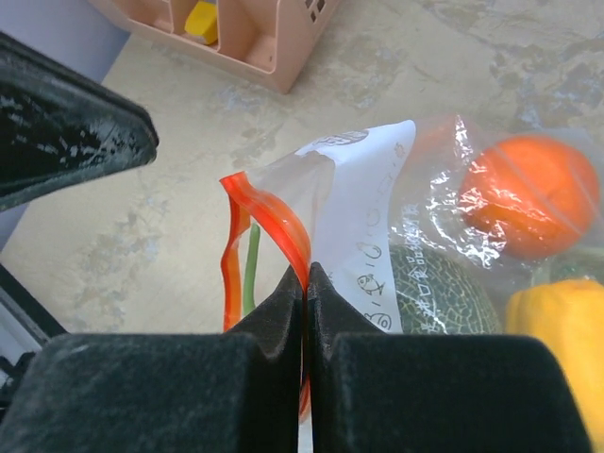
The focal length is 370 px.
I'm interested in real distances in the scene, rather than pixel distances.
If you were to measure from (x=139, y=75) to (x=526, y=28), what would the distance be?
47.7 cm

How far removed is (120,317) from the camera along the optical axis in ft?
1.46

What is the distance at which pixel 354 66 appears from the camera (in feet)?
1.35

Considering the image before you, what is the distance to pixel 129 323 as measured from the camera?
1.442ft

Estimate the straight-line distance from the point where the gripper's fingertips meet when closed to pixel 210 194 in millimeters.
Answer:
315

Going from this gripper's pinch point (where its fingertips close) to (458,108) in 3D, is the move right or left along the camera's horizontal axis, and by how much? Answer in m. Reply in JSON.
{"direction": "right", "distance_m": 0.150}

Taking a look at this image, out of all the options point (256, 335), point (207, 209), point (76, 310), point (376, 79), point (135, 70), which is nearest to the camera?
point (256, 335)

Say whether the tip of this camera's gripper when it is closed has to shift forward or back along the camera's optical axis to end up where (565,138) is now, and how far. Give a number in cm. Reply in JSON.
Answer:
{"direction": "forward", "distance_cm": 18.0}

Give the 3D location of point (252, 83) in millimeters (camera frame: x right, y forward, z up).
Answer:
(-68, 449, 180)

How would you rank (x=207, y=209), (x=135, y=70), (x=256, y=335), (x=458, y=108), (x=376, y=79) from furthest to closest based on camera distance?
(x=135, y=70), (x=207, y=209), (x=376, y=79), (x=458, y=108), (x=256, y=335)

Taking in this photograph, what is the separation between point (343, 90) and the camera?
409 millimetres

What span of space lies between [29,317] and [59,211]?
0.15 m

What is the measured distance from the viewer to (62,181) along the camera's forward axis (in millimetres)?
102

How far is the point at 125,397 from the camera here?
3.1cm

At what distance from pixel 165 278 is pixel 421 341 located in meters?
0.44

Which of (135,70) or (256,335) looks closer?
(256,335)

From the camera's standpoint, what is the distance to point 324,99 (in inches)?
16.30

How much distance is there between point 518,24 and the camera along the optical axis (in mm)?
362

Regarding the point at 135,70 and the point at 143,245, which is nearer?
the point at 143,245

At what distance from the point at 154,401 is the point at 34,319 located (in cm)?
59.0

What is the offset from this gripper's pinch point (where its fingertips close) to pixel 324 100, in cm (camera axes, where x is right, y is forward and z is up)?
(1.9, 26.4, 16.2)

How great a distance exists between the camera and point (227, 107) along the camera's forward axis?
17.88 inches

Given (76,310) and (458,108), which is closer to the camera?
(458,108)

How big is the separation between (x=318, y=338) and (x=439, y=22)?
0.42 meters

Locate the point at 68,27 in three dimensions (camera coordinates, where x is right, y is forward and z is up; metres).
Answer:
(-0.332, 0.506, 0.282)

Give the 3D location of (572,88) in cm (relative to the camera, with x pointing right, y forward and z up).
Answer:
(24.3, 33.6, 13.2)

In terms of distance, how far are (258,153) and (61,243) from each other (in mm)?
306
